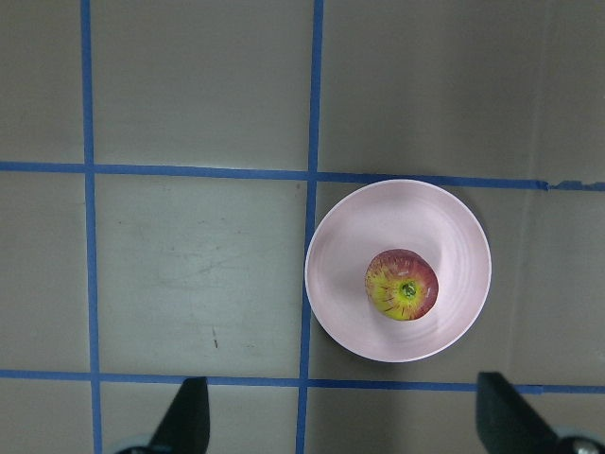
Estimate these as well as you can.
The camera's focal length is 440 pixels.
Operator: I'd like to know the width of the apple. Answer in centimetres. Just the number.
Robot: 7.3
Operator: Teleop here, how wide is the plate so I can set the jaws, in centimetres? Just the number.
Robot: 20.0
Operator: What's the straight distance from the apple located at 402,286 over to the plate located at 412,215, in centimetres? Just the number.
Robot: 9.6
